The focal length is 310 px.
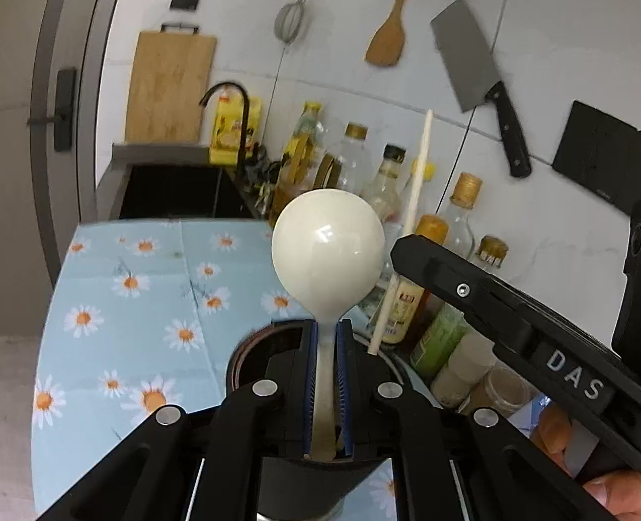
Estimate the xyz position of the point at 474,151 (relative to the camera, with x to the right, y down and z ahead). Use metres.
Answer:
(0.204, -0.145, 0.360)

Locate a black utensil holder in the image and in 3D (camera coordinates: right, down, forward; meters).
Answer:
(246, 359), at (-0.041, 0.055, 0.165)

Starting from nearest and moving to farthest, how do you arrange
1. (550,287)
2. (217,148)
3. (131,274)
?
(550,287) < (131,274) < (217,148)

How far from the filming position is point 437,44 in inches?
14.45

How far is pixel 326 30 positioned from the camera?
64.4 cm

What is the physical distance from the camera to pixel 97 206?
0.550 metres

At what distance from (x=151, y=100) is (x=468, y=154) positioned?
0.898 metres

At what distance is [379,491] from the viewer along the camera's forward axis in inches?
9.39

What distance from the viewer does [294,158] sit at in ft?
1.830

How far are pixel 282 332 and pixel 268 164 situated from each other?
2.503ft

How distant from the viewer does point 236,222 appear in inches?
24.90

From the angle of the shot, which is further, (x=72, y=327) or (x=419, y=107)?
(x=419, y=107)

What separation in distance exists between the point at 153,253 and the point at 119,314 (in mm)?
153

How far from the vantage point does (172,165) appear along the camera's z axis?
85.4 cm

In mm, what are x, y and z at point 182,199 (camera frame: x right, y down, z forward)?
(-449, -195, 929)

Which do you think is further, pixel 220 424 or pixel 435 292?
pixel 435 292

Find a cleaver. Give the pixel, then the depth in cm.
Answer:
(478,76), 31.9 cm

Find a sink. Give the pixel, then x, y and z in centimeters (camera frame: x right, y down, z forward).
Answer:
(175, 193), at (-46.5, -21.3, 90.4)

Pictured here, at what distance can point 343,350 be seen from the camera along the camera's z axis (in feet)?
0.308

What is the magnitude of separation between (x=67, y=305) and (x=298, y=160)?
45.9 centimetres

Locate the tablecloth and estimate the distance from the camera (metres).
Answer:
(136, 297), 0.377 metres

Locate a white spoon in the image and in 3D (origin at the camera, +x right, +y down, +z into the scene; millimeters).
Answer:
(327,252), at (2, -2, 102)
